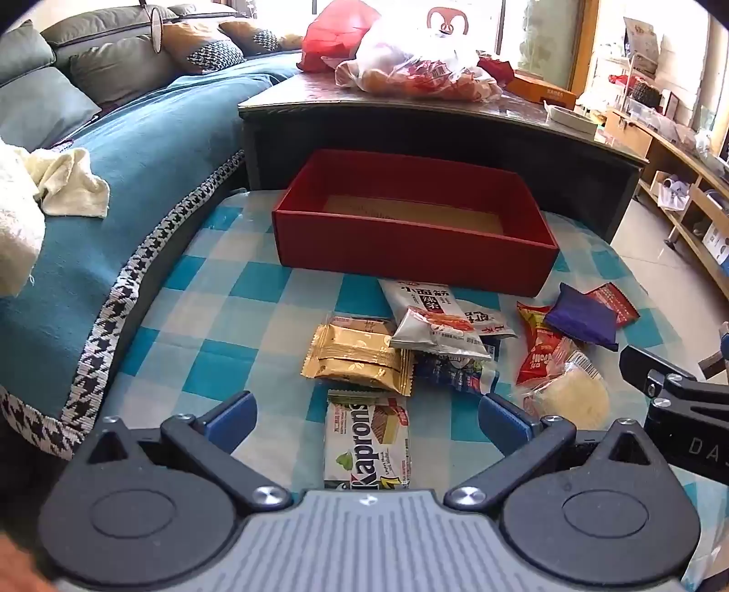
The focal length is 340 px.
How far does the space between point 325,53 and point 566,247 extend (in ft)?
2.228

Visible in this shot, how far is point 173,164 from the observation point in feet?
1.045

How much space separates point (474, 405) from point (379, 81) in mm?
407

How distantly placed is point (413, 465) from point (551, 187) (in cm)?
45.3

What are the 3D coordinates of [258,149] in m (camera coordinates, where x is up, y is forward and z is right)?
(0.239, 0.427, -0.157)

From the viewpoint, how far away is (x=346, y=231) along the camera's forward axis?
313 mm

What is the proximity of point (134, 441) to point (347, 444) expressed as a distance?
0.530 ft

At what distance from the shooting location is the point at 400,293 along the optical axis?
288mm

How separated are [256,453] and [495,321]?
22.7 centimetres

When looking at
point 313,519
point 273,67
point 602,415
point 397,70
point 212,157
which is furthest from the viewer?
point 273,67

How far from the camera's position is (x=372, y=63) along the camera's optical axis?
371 millimetres

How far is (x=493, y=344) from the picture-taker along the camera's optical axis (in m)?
0.293

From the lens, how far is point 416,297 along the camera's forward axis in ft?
0.951

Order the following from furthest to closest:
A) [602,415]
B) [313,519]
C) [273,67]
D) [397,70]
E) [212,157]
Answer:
[273,67] > [212,157] > [397,70] > [602,415] > [313,519]

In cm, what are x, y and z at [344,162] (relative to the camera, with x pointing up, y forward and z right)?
(21.3, 43.5, -3.2)

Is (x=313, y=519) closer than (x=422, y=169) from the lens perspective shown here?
Yes

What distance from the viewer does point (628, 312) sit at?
1.049 ft

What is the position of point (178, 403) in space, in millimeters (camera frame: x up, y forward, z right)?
(-72, 241, -155)

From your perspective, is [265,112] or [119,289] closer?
[119,289]

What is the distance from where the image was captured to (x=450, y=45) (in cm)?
37.6

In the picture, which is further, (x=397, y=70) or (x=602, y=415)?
(x=397, y=70)

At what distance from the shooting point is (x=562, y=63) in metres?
1.842

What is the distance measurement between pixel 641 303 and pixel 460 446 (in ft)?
1.025
